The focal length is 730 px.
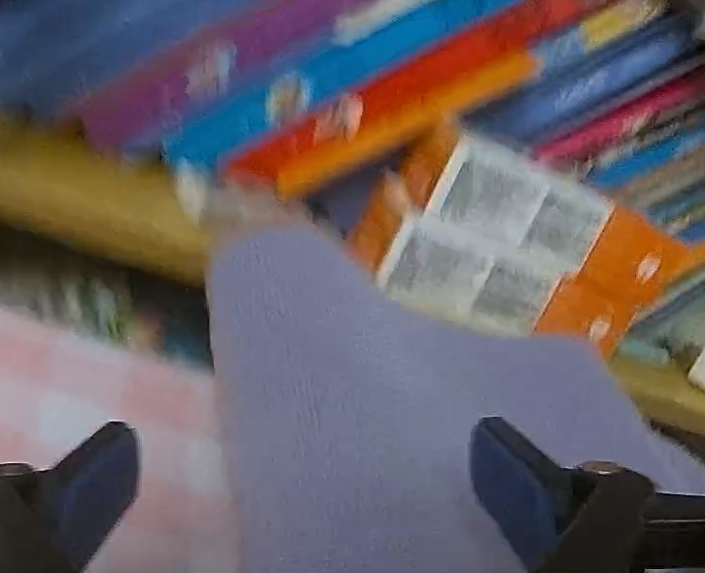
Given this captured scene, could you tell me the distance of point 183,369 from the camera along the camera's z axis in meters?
0.277

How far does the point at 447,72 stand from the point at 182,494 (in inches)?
9.27

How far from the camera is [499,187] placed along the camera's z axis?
31.7 cm

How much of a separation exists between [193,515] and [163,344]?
0.450 feet

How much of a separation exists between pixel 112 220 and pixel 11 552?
227mm

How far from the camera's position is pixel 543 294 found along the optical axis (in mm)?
346

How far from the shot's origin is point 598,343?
0.369 meters

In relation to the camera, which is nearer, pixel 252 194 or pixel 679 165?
pixel 252 194

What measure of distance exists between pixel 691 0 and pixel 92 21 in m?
0.309

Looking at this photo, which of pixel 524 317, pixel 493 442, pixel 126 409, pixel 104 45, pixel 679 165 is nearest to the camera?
pixel 493 442

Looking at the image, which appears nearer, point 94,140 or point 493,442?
point 493,442

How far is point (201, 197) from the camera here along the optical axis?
0.317 m

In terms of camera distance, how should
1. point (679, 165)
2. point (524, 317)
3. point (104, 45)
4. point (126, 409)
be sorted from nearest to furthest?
point (126, 409), point (104, 45), point (524, 317), point (679, 165)

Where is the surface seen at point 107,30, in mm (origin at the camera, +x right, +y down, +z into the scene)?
(-112, -118, 307)

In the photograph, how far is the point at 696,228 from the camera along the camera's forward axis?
0.415 metres

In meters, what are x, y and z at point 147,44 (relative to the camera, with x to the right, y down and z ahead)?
(-0.094, -0.112, 0.313)

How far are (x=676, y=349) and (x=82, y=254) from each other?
364 mm

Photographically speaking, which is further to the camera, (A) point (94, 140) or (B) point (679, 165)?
(B) point (679, 165)

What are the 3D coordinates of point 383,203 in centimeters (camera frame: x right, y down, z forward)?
(1.4, -3.9, 34.0)

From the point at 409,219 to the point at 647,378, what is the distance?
18.8 cm

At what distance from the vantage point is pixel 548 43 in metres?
0.354

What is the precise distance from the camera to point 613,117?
0.374 metres

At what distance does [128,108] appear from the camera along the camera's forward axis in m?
0.323
